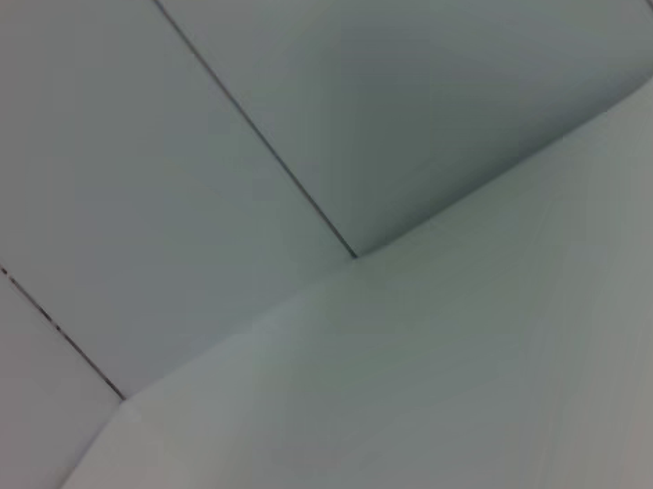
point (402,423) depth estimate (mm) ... 605
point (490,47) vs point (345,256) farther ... point (345,256)
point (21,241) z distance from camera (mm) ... 1078
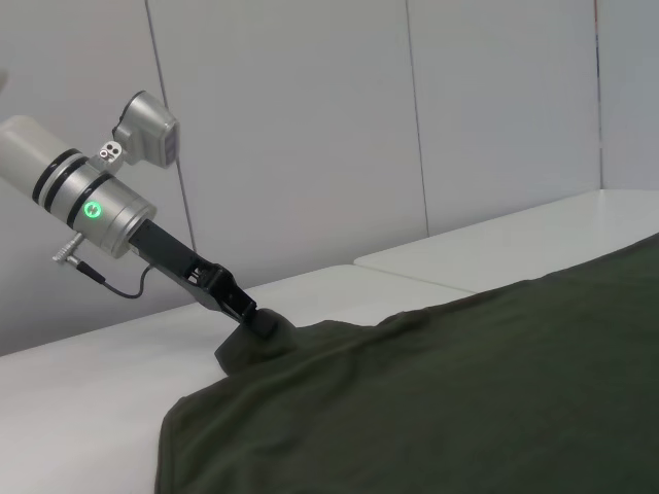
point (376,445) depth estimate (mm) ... 403
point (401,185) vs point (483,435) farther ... point (401,185)
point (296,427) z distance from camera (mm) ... 439
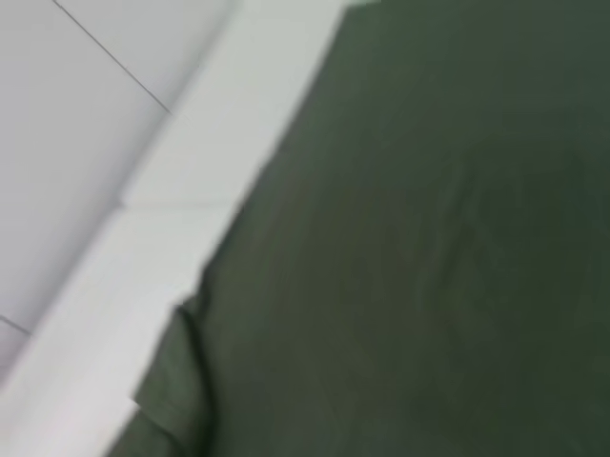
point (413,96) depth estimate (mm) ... 573
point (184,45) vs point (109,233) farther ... point (184,45)
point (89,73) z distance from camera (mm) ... 873
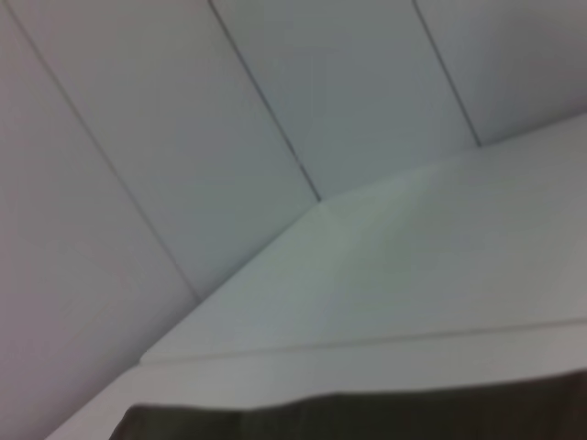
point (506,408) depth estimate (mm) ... 367
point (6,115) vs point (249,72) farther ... point (249,72)
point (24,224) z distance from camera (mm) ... 874
